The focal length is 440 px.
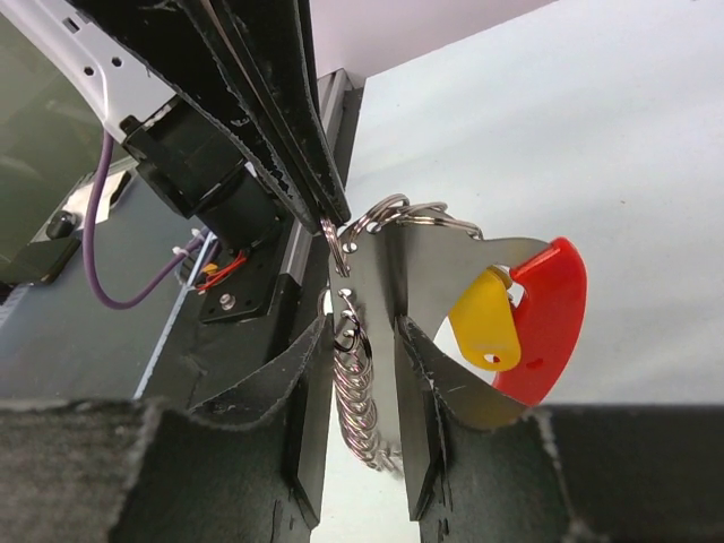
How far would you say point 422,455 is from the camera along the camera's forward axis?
7.5 centimetres

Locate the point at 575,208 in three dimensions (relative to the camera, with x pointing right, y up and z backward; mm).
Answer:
(139, 44, -294)

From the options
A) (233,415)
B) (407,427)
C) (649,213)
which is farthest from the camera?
(649,213)

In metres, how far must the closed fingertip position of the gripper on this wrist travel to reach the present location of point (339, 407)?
0.037

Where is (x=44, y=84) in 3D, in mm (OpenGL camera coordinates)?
(-877, 517, -1190)

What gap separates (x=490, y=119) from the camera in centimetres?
39.6

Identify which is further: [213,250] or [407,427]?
[213,250]

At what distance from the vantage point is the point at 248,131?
93mm

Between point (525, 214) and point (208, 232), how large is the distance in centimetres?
34.2

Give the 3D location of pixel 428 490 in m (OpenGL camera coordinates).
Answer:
(0.010, -0.034, -0.069)

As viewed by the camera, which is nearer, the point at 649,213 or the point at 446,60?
the point at 649,213

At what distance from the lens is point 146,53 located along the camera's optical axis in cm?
7.7

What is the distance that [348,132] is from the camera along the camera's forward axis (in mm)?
510

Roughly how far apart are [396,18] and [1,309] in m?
0.667

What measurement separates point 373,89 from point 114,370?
1.367 feet

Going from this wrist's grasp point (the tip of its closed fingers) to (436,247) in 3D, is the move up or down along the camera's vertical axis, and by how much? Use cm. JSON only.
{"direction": "up", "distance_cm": 2.5}

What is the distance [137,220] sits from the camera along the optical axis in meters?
0.598

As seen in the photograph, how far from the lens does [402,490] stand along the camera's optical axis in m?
0.230

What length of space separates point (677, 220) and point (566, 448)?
0.928ft

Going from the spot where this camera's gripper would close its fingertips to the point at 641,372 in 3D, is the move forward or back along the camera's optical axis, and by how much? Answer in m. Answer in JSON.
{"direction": "forward", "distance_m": 0.065}

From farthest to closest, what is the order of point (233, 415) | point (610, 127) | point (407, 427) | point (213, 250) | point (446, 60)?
point (446, 60) → point (213, 250) → point (610, 127) → point (407, 427) → point (233, 415)

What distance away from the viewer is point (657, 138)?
0.299 meters

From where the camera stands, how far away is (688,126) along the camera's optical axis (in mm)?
295

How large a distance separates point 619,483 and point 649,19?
0.485 metres

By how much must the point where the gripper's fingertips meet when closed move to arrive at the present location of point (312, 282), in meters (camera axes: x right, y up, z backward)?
(-0.046, 0.010, -0.236)

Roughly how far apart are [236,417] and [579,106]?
14.93 inches

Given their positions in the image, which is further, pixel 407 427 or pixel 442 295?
pixel 442 295
